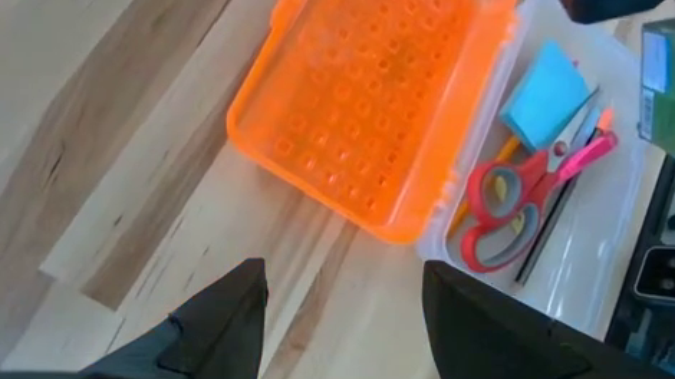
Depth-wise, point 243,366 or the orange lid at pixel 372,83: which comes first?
point 243,366
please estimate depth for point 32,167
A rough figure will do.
roughly 23 centimetres
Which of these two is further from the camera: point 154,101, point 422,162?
point 422,162
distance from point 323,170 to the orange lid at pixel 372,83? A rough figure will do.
roughly 7 centimetres
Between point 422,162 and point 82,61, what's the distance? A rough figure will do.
roughly 21 centimetres
